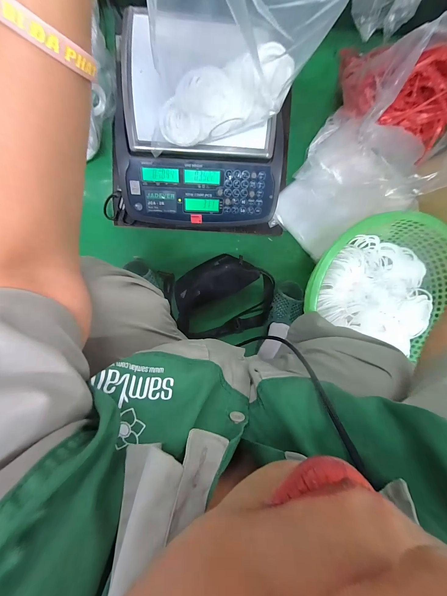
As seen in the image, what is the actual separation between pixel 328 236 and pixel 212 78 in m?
0.433

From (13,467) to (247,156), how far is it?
21.91 inches

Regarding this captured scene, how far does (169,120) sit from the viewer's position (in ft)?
1.422

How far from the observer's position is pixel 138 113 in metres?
0.448

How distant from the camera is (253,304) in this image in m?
0.665

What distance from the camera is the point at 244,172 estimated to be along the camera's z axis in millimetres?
506

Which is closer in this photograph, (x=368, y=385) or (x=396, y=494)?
(x=396, y=494)

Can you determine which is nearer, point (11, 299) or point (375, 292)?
point (11, 299)

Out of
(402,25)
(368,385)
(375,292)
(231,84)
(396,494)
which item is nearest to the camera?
(396,494)

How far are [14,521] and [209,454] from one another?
0.091 m

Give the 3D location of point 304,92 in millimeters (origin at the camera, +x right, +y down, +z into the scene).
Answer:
(232, -591, 683)

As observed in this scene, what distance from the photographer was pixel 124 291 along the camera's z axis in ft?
0.905

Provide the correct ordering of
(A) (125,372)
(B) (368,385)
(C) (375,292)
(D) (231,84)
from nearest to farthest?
(A) (125,372) → (B) (368,385) → (D) (231,84) → (C) (375,292)

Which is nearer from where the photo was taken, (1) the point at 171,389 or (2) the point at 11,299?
(2) the point at 11,299

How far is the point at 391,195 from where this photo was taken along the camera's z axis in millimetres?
545

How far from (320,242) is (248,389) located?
505 millimetres

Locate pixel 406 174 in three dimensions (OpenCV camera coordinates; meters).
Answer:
(0.399, -0.268, 0.518)

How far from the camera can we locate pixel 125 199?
50.8 cm

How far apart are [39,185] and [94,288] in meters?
0.104

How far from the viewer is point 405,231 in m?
0.602

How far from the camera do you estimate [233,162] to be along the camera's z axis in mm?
494

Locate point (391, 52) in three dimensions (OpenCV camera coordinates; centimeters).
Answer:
(28.7, -42.1, 40.7)

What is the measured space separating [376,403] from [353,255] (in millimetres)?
496
